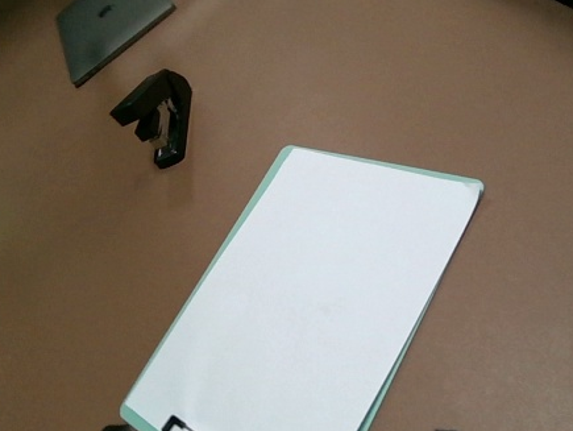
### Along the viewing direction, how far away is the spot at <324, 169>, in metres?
Its depth is about 0.500 metres.

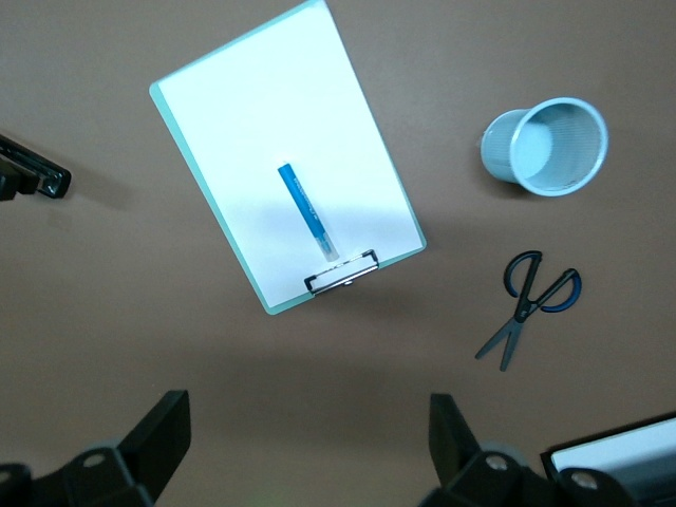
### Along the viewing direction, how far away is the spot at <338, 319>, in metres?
Its depth is about 0.530 metres.

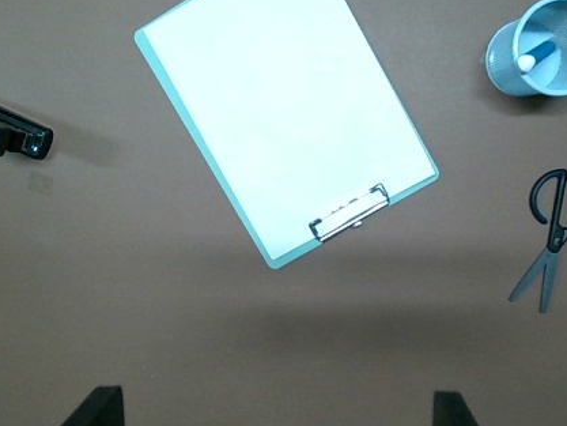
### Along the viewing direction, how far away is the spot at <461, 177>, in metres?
Its depth is about 0.578 metres.

